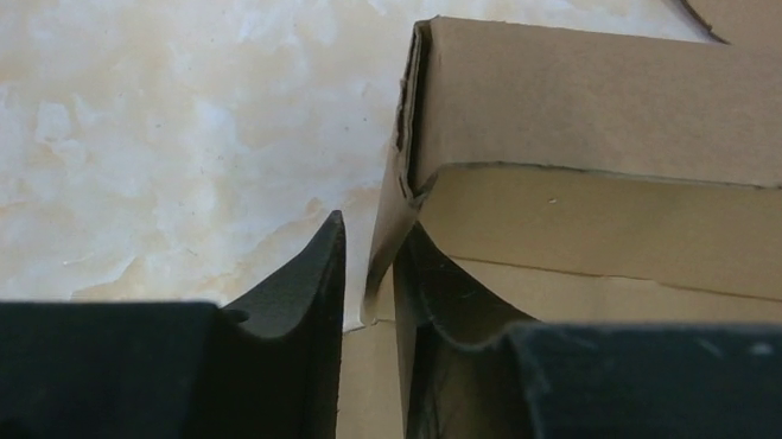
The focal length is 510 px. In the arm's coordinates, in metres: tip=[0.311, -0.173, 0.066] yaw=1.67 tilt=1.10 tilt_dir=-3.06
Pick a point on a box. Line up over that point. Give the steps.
Box: pixel (647, 234)
Spot straight below the gripper: (366, 234)
Offset right in the picture: about 0.100 m
Offset up in the picture: about -0.002 m
Picture right, in the arm's axes = (cos(yaw), sin(yaw)) = (cos(1.67), sin(1.67)) = (-0.099, 0.995)
Picture up, in the arm's axes = (-sin(yaw), cos(yaw)) = (-0.995, -0.099)
Move = offset right * picture right + offset up * picture up = 0.100 * (-0.099, 0.995) + (-0.002) * (-0.995, -0.099) = (-0.008, 0.100) m
New position = tip + move = (0.311, -0.173) + (-0.008, 0.100) = (0.303, -0.073) m
Distance to move = sqrt((-0.008)^2 + 0.100^2) = 0.100 m
Lined up before the move (within 0.02 m)? 0.100 >= 0.02, so no
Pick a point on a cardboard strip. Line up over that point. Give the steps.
Cardboard strip: pixel (770, 5)
Spot straight below the gripper: (366, 234)
Offset right in the picture: about 0.175 m
Offset up in the picture: about 0.098 m
Picture right, in the arm's axes = (cos(yaw), sin(yaw)) = (cos(1.67), sin(1.67)) = (-0.099, 0.995)
Picture up, in the arm's axes = (-sin(yaw), cos(yaw)) = (-0.995, -0.099)
Move = offset right * picture right + offset up * picture up = 0.175 * (-0.099, 0.995) + 0.098 * (-0.995, -0.099) = (-0.115, 0.164) m
New position = tip + move = (0.311, -0.173) + (-0.115, 0.164) = (0.196, -0.009) m
Distance to move = sqrt((-0.115)^2 + 0.164^2) = 0.200 m
Lined up before the move (within 0.02 m)? 0.200 >= 0.02, so no
